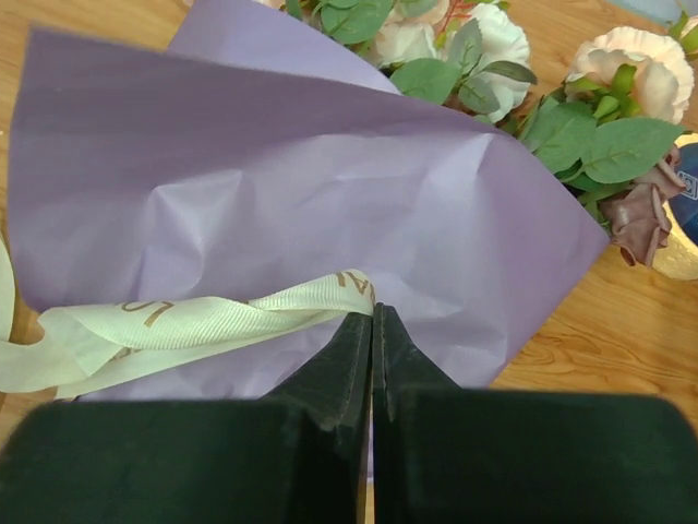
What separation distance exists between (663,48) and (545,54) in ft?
0.434

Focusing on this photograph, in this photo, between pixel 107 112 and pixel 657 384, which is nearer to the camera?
pixel 107 112

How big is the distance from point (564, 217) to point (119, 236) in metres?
0.220

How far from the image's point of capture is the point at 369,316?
0.130m

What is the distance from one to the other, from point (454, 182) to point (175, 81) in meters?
0.120

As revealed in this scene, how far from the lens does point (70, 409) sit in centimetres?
3.5

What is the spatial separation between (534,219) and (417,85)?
10.2cm

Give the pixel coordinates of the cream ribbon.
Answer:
(185, 322)

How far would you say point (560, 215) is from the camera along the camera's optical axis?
24.1 centimetres

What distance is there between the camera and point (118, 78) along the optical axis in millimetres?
170

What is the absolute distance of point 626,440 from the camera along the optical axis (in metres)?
0.031

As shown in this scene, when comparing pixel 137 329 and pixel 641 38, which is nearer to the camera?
pixel 137 329

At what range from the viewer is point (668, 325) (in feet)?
1.081

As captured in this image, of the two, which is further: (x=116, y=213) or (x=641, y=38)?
(x=641, y=38)

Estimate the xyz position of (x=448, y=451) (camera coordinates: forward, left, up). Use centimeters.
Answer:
(3.1, -0.7, -1.3)

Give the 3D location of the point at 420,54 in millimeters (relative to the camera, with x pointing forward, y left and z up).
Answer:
(270, -42, 121)

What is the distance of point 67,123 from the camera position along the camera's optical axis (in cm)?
18.3

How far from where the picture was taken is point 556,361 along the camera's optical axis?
0.993 ft
